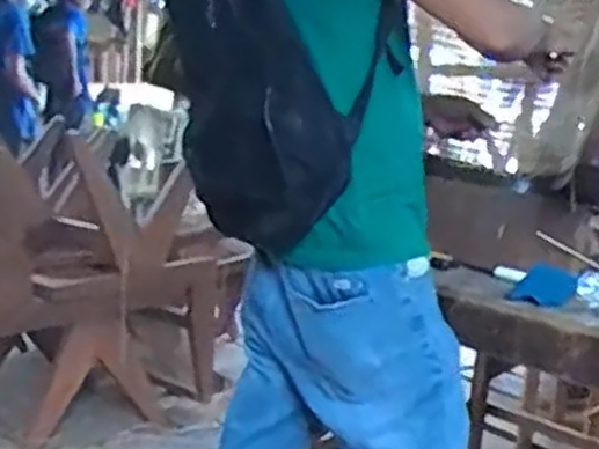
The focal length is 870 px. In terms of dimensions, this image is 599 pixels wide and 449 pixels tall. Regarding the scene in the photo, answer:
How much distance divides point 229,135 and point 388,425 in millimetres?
528

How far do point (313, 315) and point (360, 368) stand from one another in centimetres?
12.0

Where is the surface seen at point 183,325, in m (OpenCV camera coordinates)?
(-0.378, 0.342, 2.932)

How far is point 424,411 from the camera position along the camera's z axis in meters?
1.361

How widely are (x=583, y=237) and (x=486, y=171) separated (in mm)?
346

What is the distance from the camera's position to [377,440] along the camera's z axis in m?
1.424

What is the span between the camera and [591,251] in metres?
1.481

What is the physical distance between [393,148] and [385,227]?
0.127 metres

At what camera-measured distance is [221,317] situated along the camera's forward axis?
2942mm

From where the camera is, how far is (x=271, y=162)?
1.394m

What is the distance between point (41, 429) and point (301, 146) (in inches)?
58.25

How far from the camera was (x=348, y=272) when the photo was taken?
1369 millimetres

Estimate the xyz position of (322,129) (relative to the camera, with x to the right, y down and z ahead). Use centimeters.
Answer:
(3.9, -14.2, 135.8)

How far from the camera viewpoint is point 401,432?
1.395m

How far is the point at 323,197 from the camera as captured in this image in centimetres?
137.7

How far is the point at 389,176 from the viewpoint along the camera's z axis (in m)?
1.367

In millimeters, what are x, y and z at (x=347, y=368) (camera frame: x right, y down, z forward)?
(81, 239, 1427)

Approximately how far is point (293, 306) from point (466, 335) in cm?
29.6
